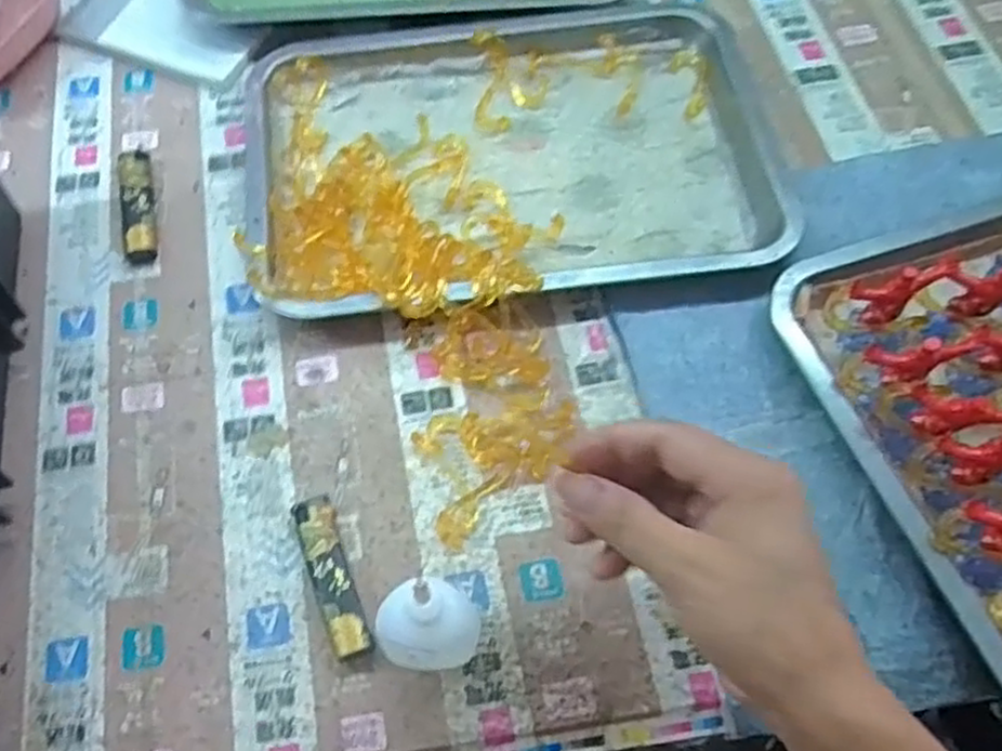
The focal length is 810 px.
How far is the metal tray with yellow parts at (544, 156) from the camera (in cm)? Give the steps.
Opposite edges: (246, 192), (771, 134)
Real span: about 31.6 cm
Span in pixels = sqrt((771 - 246)^2 + (192 - 134)^2) = 528 px
Depth = focal length * real span / span in pixels = 810 * 31.6 / 528 = 48.5 cm
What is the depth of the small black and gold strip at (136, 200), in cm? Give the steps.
Opposite edges: (133, 149), (143, 266)
Real span: about 7.1 cm
Span in pixels = sqrt((143 - 133)^2 + (266 - 149)^2) = 117 px
Depth = focal length * real span / span in pixels = 810 * 7.1 / 117 = 49.2 cm
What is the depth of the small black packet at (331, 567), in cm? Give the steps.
Opposite edges: (310, 498), (355, 658)
Real span: about 8.0 cm
Span in pixels = sqrt((355 - 310)^2 + (658 - 498)^2) = 166 px
Depth = focal length * real span / span in pixels = 810 * 8.0 / 166 = 39.0 cm
